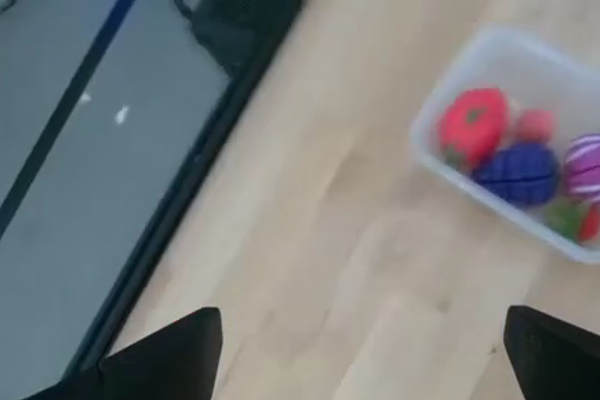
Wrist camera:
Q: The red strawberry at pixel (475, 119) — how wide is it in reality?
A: About 46 mm.
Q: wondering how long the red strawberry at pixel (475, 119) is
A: About 67 mm.
